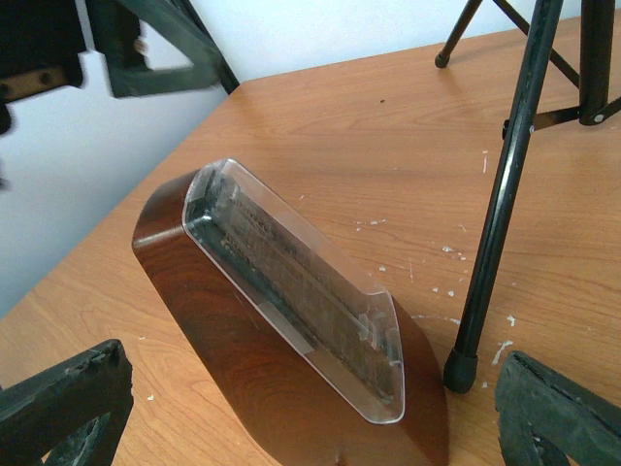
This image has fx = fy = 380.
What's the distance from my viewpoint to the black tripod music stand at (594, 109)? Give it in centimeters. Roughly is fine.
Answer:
Maybe 30 centimetres.
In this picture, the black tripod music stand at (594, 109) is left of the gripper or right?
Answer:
Hmm, right.
